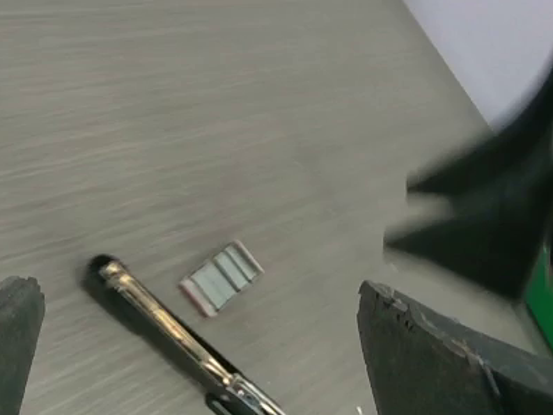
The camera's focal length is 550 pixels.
In the actual world, the point at (241, 92) is how far from the point at (176, 319)? Answer in centimeters. -> ~30.1 cm
In the actual world, the point at (184, 29) is how far from the point at (344, 25)? Answer in centimeters. -> ~28.5 cm
In the actual world, the point at (365, 318) is how far from the point at (429, 230)? Answer in centimeters. -> ~17.5 cm
In this image, is the point at (241, 92) over 100 cm away from the camera? -> No.
